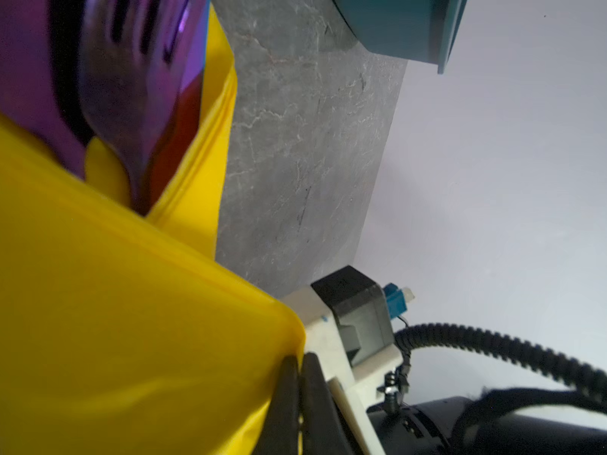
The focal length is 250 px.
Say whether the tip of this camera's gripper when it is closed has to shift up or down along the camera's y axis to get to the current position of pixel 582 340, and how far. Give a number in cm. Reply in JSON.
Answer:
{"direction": "down", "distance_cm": 14.8}

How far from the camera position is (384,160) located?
1.823 ft

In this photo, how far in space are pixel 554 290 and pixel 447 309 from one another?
0.185m

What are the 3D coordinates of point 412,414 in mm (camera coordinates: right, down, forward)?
(68, 110, 164)

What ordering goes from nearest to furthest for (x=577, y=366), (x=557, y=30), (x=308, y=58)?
(x=577, y=366) → (x=308, y=58) → (x=557, y=30)

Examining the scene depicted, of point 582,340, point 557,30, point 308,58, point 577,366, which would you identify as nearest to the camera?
point 577,366

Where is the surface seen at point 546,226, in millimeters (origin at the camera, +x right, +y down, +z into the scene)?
(443, -2, 484)

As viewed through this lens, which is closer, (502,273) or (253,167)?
(253,167)

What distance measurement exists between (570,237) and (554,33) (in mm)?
323

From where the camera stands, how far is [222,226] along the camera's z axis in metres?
0.114

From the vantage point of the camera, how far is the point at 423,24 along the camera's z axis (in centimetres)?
12.4

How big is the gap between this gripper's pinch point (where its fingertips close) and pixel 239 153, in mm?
85

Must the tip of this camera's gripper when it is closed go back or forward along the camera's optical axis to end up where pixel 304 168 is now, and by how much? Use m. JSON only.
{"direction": "forward", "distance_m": 0.084}

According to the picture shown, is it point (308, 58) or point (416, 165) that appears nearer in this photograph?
point (308, 58)

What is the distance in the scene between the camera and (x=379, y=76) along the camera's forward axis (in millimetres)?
301

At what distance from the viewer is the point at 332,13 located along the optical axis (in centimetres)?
15.0

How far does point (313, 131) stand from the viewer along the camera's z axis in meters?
0.174

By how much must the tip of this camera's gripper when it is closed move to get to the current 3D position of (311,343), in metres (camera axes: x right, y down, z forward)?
(0.007, -0.007, 0.007)

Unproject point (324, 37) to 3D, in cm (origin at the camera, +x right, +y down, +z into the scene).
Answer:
(1.2, -10.5, 15.0)

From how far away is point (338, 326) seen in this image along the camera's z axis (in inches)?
4.18

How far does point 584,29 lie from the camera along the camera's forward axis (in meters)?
0.412

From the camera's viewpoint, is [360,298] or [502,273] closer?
[360,298]

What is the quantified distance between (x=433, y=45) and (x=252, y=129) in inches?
4.24

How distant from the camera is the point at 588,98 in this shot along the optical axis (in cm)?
42.7

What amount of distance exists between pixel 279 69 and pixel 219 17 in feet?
0.138

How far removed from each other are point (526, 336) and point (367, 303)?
625 millimetres

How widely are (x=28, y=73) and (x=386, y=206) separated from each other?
58.3 cm
